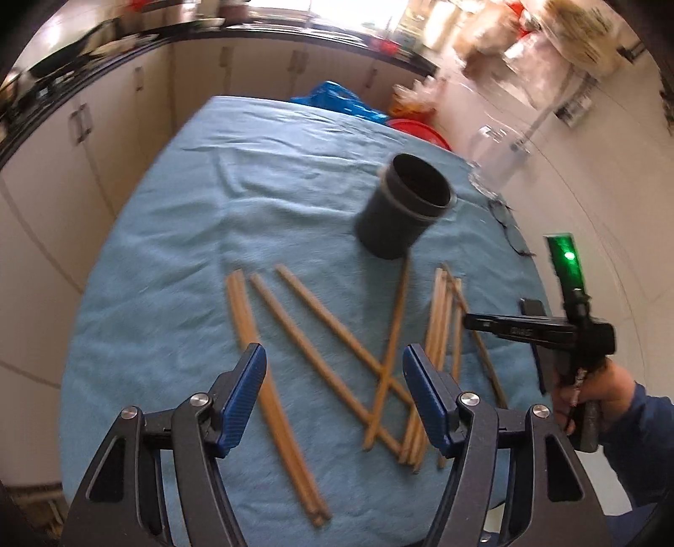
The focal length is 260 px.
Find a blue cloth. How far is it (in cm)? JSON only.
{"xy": [258, 185], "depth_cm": 30.5}
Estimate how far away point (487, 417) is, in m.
0.061
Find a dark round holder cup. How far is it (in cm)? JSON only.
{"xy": [413, 196], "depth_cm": 22.0}
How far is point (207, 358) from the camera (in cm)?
19.2
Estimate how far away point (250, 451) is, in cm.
16.4
